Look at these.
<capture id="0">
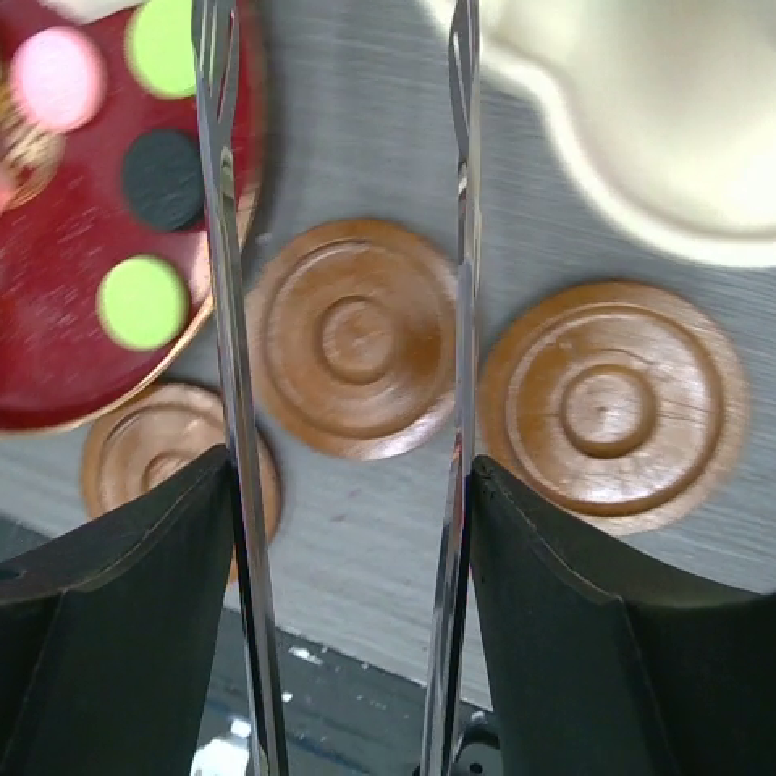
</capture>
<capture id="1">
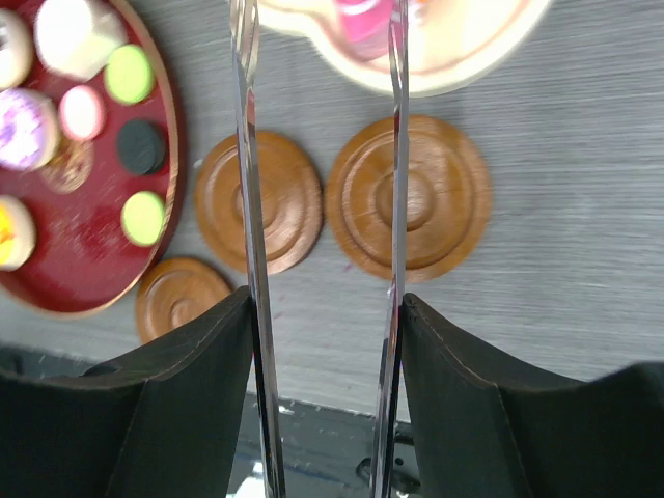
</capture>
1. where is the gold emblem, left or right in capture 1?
Left.
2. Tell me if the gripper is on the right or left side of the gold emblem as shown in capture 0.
Right.
